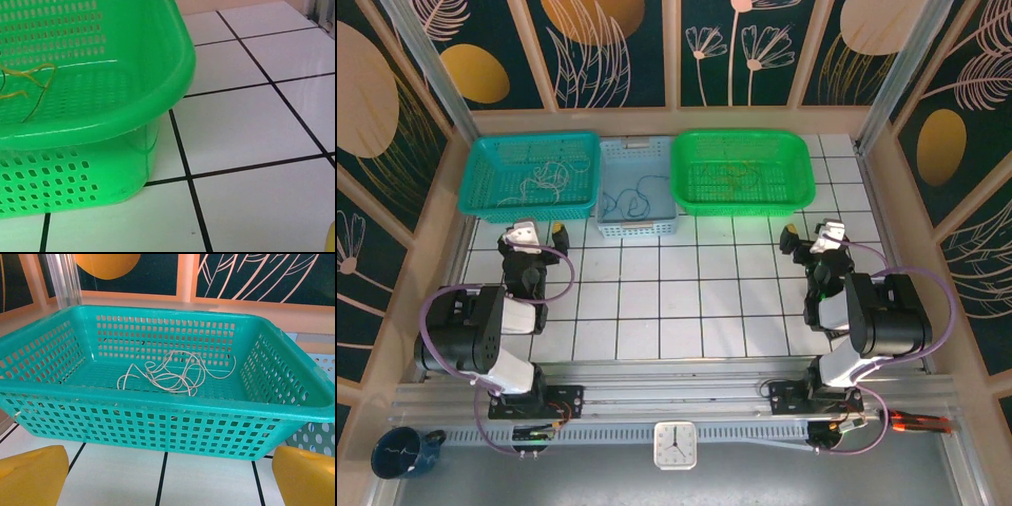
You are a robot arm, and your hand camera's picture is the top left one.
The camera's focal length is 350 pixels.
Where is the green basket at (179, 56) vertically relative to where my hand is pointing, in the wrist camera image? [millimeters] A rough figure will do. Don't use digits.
Up by sixteen millimetres.
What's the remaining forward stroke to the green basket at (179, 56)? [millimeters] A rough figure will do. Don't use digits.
One hundred fourteen millimetres.
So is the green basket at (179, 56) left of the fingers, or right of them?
Right.
